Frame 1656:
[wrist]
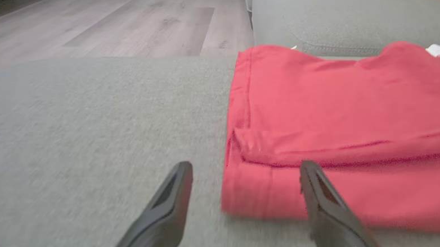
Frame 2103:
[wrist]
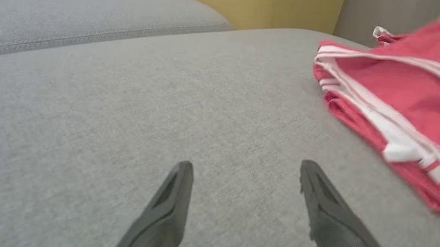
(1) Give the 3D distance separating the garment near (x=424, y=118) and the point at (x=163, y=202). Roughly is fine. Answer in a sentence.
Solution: The 3D distance between the garment near (x=424, y=118) and the point at (x=163, y=202) comes to 8 inches.
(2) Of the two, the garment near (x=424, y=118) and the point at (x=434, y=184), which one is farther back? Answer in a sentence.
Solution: Of the pair the garment near (x=424, y=118) and the point at (x=434, y=184), the one farther out is the garment near (x=424, y=118).
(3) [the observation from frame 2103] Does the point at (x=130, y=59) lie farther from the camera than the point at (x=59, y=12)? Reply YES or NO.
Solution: NO
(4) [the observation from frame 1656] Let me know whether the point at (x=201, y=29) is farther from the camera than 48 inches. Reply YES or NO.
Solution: YES
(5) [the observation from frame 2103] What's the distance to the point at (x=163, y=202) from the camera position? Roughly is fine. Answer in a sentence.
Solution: The camera sees the point at (x=163, y=202) at a depth of 3 inches.
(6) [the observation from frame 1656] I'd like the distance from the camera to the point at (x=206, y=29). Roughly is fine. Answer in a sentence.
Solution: The distance from the camera to the point at (x=206, y=29) comes out to 66 inches.
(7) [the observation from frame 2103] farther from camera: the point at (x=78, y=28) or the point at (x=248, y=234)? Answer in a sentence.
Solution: Measured from the camera, the farther of the point at (x=78, y=28) and the point at (x=248, y=234) is the point at (x=78, y=28).
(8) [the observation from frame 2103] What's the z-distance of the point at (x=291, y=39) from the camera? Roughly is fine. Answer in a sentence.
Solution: From where the picture was taken, the point at (x=291, y=39) is about 18 inches away.
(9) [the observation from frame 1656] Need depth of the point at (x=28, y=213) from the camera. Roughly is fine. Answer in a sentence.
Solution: The camera sees the point at (x=28, y=213) at a depth of 6 inches.
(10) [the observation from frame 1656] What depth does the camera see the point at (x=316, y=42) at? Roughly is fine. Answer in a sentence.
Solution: The range from the camera to the point at (x=316, y=42) is 21 inches.
